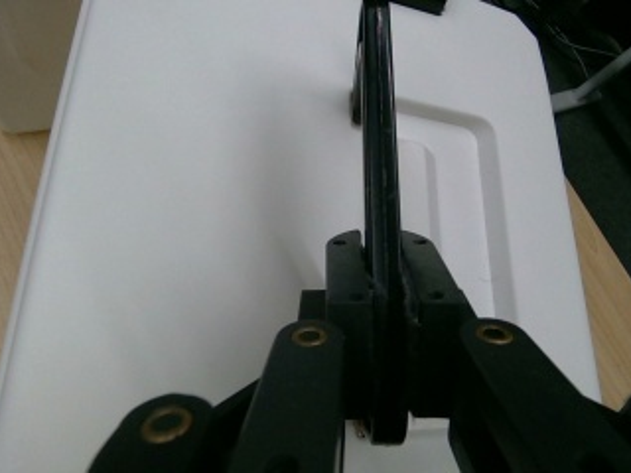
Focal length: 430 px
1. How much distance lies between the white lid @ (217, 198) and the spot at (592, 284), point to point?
roughly 34.4cm
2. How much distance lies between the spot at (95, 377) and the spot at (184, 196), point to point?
roughly 7.0cm
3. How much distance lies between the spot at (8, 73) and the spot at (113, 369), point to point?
roughly 16.6cm
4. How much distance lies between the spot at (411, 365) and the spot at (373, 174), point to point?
roughly 4.1cm
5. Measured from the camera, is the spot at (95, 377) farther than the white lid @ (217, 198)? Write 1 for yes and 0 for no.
0
